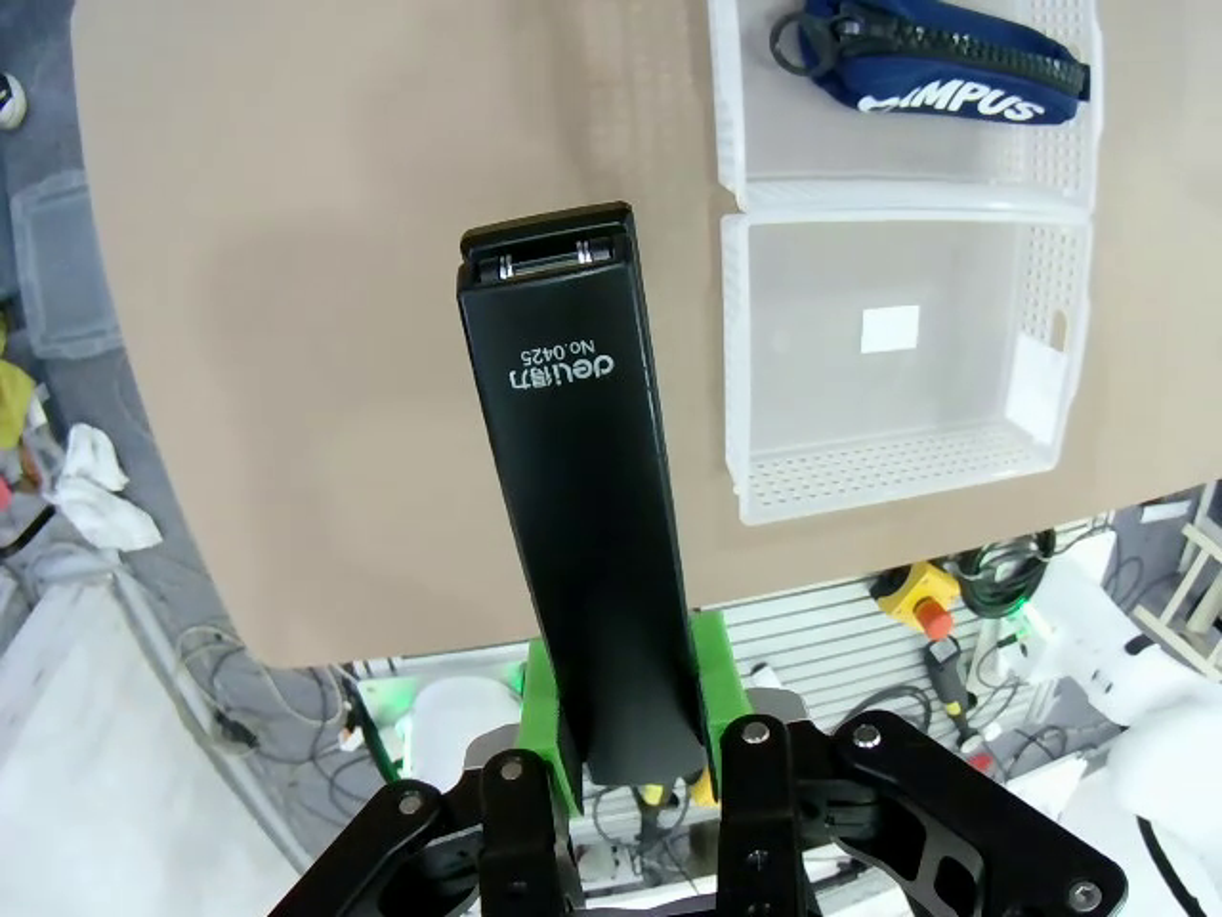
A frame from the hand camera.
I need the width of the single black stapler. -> My estimate is 2.7 cm.
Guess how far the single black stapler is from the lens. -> About 11.2 cm from the camera.
